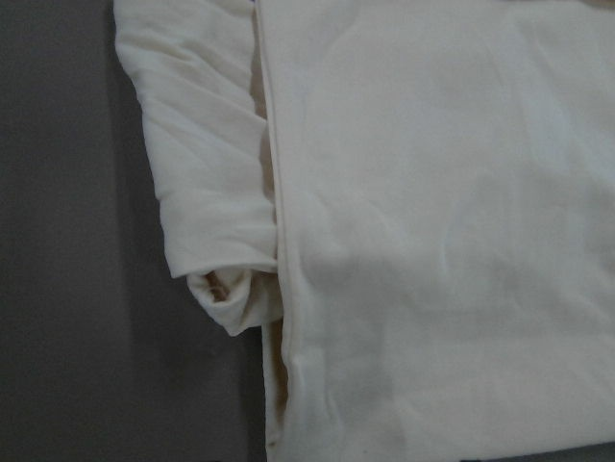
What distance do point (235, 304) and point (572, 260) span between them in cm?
14.5

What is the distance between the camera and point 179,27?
0.18m

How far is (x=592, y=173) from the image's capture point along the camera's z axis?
203mm

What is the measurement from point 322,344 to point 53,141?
13.2 centimetres

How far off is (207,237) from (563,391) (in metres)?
0.16

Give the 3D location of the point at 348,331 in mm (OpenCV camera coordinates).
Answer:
(15, 36, 165)

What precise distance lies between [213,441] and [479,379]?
0.11m

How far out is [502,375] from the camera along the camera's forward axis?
0.18 m

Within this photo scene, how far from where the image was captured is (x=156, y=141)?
15.7 centimetres

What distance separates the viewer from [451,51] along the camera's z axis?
21.0 cm

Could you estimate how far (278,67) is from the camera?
0.617 ft

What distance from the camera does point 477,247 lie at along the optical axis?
0.18 m

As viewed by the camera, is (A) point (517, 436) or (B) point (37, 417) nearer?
(B) point (37, 417)

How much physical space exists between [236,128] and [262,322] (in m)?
0.07

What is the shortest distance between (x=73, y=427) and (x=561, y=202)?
0.21 m

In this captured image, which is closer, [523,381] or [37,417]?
[37,417]

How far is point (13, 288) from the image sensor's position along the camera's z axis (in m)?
0.17

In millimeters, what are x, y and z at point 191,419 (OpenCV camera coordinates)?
(-43, 69, 167)

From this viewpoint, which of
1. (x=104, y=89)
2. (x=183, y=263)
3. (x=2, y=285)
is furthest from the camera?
(x=104, y=89)

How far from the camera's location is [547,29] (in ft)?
0.71

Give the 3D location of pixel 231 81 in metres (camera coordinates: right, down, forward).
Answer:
(-0.031, -0.062, 0.183)

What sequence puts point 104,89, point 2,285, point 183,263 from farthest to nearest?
point 104,89 > point 2,285 > point 183,263

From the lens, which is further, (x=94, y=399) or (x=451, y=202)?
(x=451, y=202)
